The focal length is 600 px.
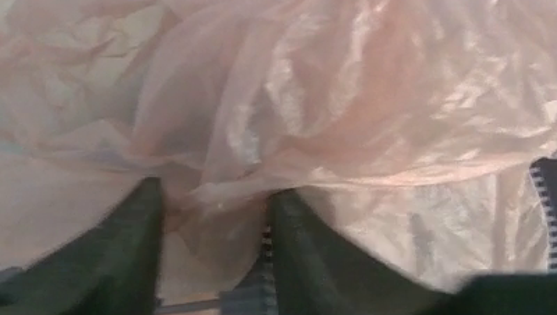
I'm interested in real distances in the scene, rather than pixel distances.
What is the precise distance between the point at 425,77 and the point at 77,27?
98 mm

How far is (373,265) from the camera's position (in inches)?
3.63

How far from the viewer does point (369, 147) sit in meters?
0.138

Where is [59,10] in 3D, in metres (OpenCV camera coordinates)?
(-0.065, -0.043, 0.169)

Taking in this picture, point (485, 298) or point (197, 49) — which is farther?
point (197, 49)

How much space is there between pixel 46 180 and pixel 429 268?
100mm

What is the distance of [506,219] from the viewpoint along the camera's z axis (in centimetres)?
17.0

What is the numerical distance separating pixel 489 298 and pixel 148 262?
0.266 ft

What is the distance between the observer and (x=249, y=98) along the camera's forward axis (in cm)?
13.0

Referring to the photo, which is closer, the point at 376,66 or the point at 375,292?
the point at 375,292

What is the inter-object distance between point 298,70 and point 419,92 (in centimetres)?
2.8

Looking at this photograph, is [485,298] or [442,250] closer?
[485,298]

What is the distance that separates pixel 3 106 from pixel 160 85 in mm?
62

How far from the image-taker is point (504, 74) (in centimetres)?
14.6

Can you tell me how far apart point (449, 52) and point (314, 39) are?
0.032m

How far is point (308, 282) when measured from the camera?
0.284 ft

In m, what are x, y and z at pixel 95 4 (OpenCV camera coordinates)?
(-0.053, -0.044, 0.165)

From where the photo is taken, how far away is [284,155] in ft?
0.438

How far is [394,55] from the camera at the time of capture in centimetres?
13.8

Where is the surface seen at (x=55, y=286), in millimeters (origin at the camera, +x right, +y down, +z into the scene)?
(-30, 17, 78)

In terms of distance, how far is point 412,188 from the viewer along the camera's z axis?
0.498 feet

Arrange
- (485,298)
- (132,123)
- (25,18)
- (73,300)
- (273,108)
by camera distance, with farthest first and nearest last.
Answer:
(25,18), (132,123), (273,108), (73,300), (485,298)

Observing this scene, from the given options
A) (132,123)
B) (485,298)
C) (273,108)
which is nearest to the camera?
(485,298)
